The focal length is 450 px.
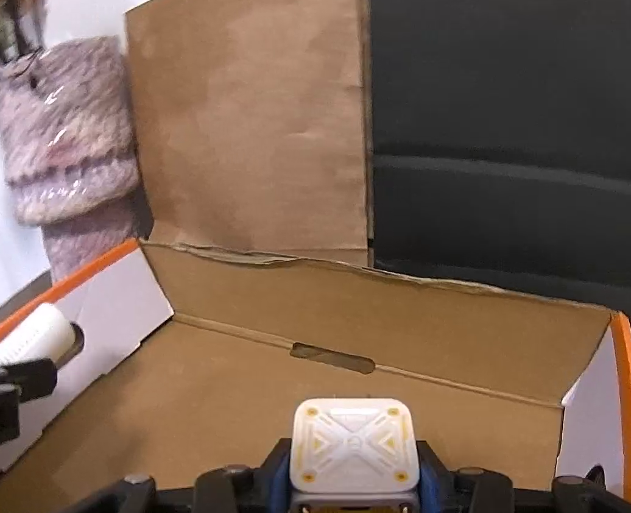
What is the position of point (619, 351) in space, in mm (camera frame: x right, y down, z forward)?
(134, 36, 164)

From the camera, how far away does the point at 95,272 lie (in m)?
0.297

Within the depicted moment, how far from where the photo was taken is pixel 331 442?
0.120m

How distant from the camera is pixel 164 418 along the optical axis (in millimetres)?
250

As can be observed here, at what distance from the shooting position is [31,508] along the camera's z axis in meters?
0.189

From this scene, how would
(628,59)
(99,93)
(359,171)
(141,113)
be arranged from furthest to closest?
(141,113) > (99,93) > (359,171) > (628,59)

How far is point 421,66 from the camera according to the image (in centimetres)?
22.1

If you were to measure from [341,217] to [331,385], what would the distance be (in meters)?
0.115

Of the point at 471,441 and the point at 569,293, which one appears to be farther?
the point at 569,293

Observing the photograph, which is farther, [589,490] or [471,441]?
[471,441]

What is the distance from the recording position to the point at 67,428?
9.66 inches

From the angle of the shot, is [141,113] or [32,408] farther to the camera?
[141,113]

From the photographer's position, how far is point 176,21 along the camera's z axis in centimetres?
31.3

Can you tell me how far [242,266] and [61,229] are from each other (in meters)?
0.193

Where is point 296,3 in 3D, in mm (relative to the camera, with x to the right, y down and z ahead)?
(-16, -174, 275)

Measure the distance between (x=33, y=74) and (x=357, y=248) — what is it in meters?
0.291

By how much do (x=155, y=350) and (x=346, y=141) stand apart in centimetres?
19.9

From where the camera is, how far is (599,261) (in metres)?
0.223

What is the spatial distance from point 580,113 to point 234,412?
0.254 m

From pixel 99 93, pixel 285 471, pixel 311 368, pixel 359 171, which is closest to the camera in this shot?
pixel 285 471

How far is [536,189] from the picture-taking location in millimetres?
224

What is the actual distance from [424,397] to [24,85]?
37.3cm

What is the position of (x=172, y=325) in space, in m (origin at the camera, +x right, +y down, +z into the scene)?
(-0.112, 0.051, 0.340)
